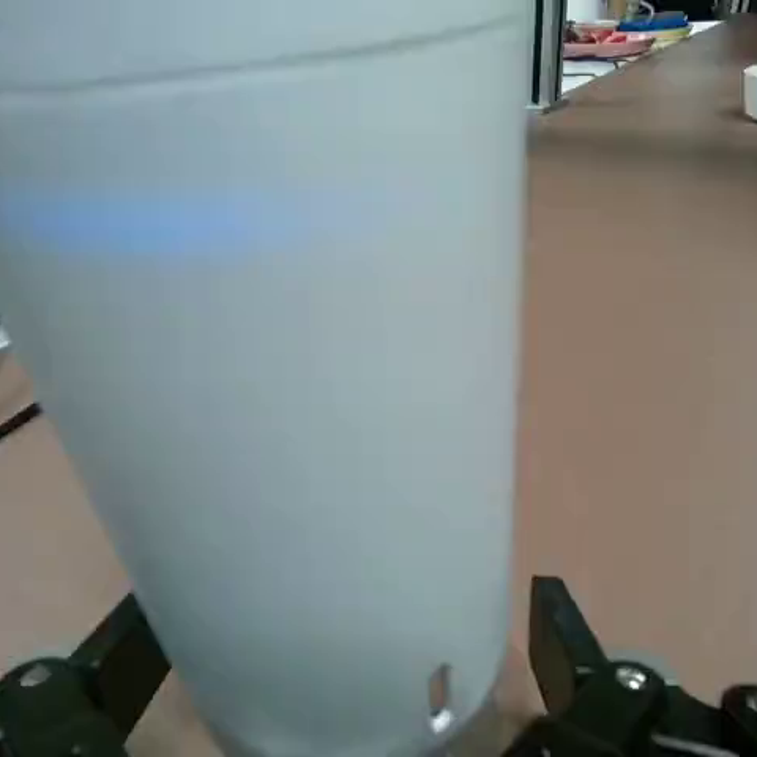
The gap from the gripper tips to the pot at (261, 361) is around ten centimetres.
